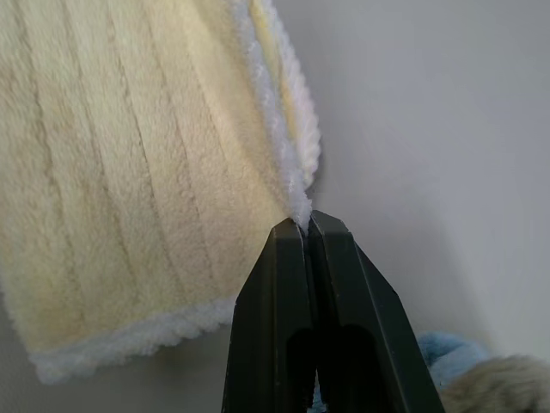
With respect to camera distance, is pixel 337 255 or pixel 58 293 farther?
pixel 58 293

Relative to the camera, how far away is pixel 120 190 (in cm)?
10.3

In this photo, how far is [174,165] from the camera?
0.107m

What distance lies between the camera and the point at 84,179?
10.2cm

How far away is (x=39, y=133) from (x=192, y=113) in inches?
1.83

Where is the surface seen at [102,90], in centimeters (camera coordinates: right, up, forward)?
(-5.5, 3.7, 11.0)

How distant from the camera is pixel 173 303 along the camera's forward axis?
3.93 inches

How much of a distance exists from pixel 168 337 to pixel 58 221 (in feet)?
0.152

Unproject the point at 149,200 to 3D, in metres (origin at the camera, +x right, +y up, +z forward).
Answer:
(-0.037, 0.002, 0.104)

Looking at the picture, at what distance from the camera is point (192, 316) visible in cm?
9.9

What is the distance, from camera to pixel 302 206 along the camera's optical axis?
0.292 ft

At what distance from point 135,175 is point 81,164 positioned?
17mm

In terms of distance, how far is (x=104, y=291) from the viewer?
9.8 cm

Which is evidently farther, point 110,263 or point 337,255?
point 110,263

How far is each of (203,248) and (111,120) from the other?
0.051 metres

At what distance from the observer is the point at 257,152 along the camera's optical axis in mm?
103

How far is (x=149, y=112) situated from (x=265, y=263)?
69 mm

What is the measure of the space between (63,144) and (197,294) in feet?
0.203

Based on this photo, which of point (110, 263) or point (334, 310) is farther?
point (110, 263)

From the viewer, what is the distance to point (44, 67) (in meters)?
0.105

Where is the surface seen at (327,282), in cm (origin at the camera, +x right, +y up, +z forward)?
(1.1, -1.5, 6.6)
